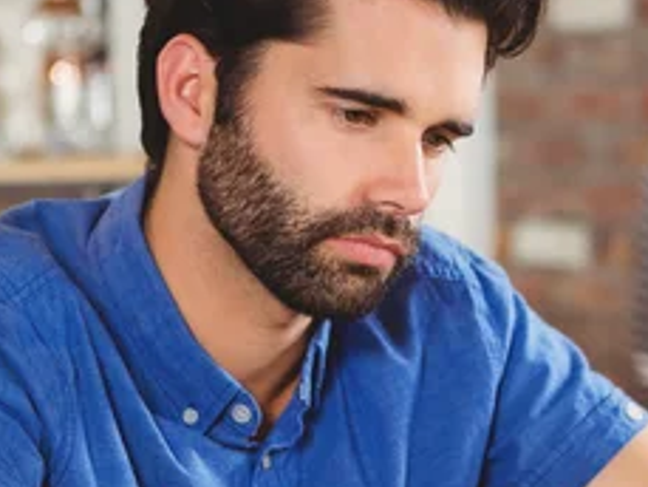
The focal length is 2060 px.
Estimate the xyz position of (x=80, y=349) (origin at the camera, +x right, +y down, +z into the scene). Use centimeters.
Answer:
(-17, 7, 144)

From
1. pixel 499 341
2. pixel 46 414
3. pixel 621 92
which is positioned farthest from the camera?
pixel 621 92

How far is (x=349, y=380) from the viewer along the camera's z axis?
1582 mm

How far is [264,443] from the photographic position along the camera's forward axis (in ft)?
4.97

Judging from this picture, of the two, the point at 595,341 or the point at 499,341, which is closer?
the point at 499,341

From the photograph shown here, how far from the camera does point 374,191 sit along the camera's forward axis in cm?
145

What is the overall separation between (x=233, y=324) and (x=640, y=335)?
5.16 ft

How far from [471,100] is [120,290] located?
29 cm

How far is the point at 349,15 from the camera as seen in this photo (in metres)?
1.46

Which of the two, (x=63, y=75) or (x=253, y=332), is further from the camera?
(x=63, y=75)

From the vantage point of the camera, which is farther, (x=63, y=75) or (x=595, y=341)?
(x=595, y=341)

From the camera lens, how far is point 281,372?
61.9 inches

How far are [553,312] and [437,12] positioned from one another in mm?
2993

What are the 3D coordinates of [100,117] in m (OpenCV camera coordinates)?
(-0.36, -0.20, 3.43)

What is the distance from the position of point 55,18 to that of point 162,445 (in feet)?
6.88

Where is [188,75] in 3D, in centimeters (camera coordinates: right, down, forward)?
(-10, -13, 158)

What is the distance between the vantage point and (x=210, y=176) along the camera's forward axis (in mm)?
1539

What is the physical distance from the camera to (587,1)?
14.2 ft

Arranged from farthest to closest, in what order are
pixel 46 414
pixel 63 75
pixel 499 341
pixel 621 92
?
pixel 621 92 > pixel 63 75 > pixel 499 341 > pixel 46 414

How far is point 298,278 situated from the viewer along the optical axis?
4.82ft

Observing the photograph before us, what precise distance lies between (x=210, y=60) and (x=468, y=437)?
0.35m

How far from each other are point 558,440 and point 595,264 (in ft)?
8.87

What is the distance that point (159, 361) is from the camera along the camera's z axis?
1475mm
